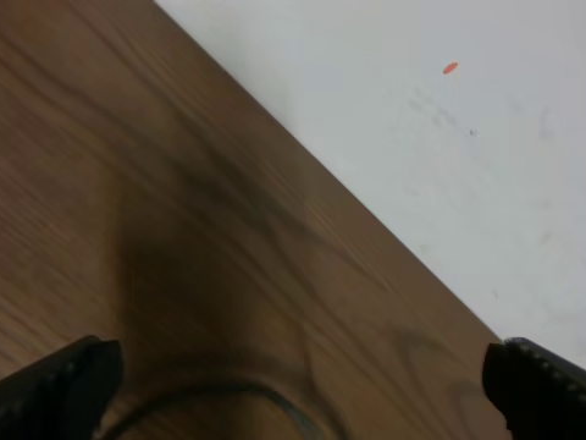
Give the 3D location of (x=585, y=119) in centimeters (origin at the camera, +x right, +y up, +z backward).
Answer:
(21.4, 7.4, -27.9)

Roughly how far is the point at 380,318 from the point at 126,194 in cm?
26.9

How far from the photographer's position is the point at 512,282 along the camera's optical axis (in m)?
0.415

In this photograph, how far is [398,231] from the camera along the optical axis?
0.446m

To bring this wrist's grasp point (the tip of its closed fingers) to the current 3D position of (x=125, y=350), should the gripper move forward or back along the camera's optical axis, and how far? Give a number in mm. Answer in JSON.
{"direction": "forward", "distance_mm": 185}

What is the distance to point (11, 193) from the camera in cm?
28.0

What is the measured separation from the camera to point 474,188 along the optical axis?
0.363m

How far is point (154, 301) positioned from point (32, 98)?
183mm

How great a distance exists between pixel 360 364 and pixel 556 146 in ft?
0.829

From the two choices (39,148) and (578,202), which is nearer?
(39,148)

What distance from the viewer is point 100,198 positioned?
1.015ft

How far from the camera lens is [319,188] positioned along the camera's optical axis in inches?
16.87

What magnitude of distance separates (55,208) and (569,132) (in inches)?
15.16

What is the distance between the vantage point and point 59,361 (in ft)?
0.252

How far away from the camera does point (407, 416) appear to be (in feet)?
1.252

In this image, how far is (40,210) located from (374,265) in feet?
1.014

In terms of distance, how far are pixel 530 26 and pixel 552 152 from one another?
0.101 m

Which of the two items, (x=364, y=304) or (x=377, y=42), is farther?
(x=364, y=304)

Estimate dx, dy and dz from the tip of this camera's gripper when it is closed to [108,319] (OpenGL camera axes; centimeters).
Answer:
(-13.2, -3.6, -18.7)

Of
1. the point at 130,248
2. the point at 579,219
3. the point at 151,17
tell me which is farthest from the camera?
the point at 151,17

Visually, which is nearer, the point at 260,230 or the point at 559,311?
the point at 260,230

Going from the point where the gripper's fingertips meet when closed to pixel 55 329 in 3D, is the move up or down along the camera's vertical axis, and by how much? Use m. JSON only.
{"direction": "down", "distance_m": 0.038}

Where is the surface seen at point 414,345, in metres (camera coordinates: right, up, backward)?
(0.130, -0.134, -0.419)

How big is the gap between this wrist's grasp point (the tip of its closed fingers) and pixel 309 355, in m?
0.270

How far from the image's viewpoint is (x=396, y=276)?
0.441 m

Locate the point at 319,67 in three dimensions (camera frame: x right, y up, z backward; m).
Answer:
(0.024, 0.138, -0.360)

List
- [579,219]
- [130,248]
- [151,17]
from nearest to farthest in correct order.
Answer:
[130,248] < [579,219] < [151,17]
